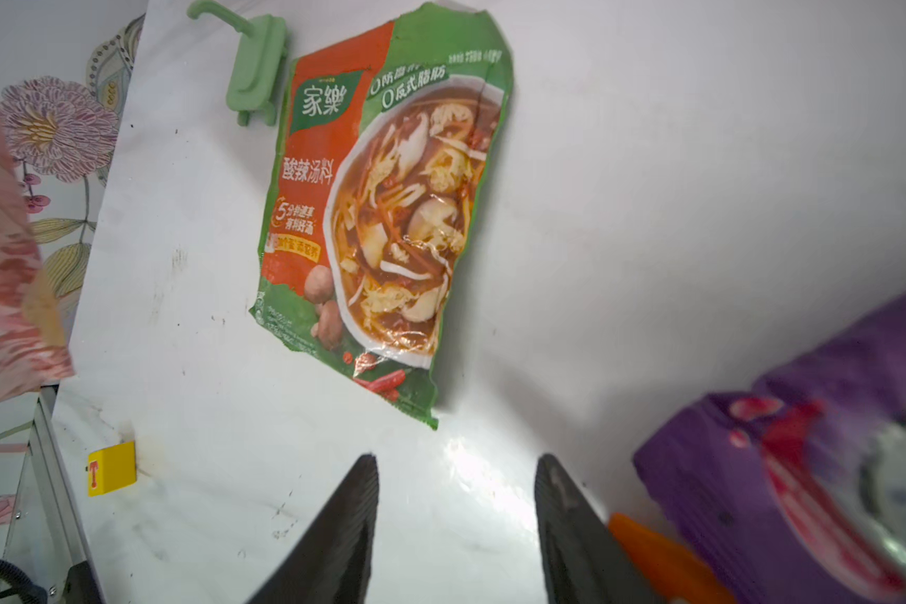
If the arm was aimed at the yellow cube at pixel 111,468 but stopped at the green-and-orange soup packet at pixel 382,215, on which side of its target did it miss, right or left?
Right.
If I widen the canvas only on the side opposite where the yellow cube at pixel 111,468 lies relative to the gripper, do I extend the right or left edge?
Right.
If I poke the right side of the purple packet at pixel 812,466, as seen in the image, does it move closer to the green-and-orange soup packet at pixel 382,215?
Yes.
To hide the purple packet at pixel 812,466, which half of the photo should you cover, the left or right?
Right.
